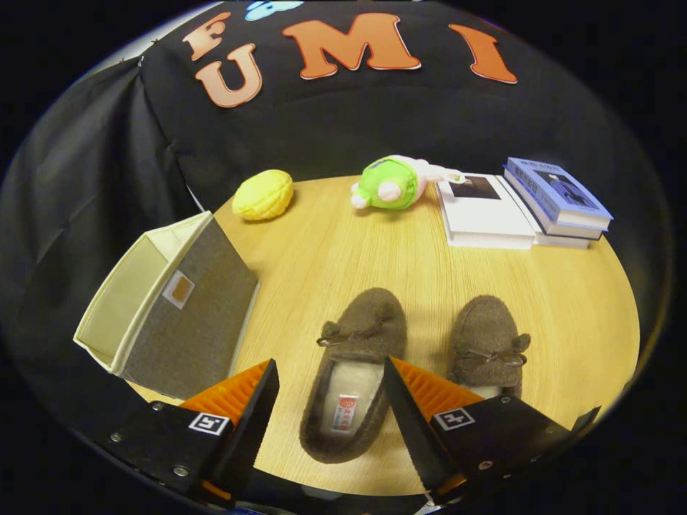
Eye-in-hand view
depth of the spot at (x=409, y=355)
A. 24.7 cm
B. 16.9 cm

A

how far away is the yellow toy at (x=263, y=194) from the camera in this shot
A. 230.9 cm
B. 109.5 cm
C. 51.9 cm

C

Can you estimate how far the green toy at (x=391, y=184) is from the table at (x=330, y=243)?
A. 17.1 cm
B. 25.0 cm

A

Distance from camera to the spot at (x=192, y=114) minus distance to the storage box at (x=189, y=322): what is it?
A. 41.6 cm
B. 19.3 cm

A

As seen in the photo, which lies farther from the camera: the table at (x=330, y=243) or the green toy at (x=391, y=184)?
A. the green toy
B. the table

B

